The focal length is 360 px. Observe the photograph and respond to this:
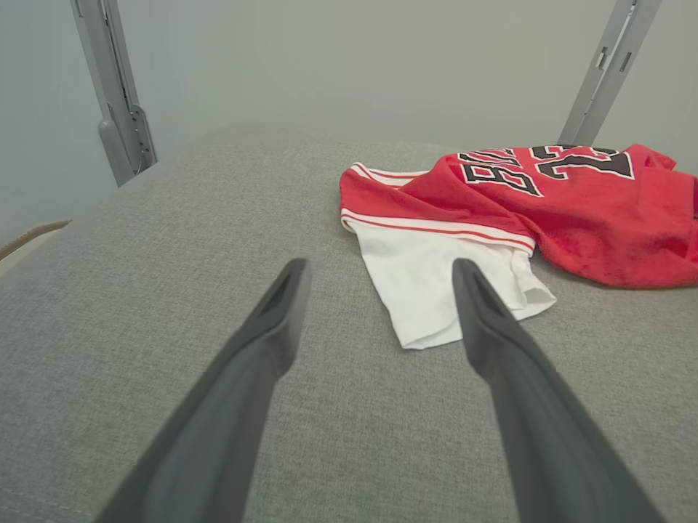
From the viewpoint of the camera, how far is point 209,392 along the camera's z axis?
6.6 centimetres

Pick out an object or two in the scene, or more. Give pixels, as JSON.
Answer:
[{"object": "white sleeve", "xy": [443, 284]}]

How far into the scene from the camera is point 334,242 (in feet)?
0.93

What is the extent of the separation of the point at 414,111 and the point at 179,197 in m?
0.57

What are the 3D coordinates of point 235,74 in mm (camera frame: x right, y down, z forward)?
(-248, -409, 768)

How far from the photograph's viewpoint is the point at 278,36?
27.78 inches

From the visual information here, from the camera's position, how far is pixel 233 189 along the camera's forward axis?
13.45 inches

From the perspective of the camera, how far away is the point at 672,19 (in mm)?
561

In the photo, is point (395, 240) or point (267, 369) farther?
point (395, 240)

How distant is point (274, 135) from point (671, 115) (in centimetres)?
78.7

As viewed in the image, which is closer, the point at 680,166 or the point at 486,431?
the point at 486,431

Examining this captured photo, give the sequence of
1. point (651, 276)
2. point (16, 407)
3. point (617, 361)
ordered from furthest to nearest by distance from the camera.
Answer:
1. point (651, 276)
2. point (617, 361)
3. point (16, 407)

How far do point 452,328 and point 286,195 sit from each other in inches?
7.71

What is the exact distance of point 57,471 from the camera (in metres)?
0.17

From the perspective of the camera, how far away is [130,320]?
224 mm

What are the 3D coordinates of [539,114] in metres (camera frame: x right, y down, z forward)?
(0.396, -0.307, 0.703)

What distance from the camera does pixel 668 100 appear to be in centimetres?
63.9

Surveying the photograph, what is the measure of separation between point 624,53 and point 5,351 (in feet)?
3.07
